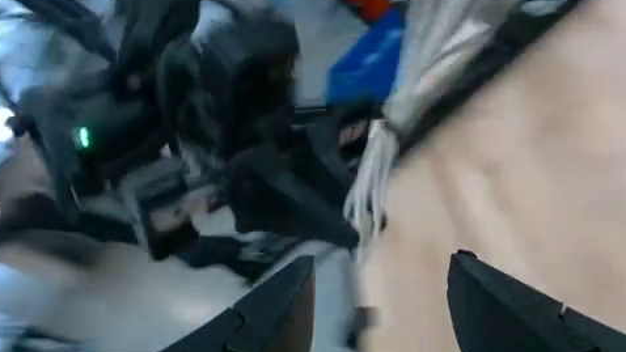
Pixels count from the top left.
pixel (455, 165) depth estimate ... 55.3cm
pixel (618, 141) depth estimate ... 38.1cm
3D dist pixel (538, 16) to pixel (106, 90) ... 52.4cm
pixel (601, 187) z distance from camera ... 37.0cm
